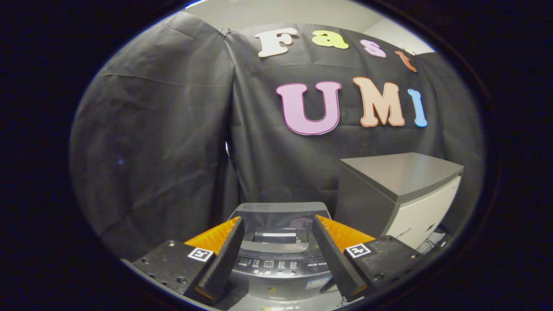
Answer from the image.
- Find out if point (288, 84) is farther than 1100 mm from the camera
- Nope.
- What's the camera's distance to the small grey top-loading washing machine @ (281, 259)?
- 27.7 cm.
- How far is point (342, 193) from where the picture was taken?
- 41.8 cm.
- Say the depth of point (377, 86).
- 49.6 cm.
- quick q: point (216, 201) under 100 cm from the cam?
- Yep.
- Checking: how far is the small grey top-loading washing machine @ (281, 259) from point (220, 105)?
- 67.3 cm.
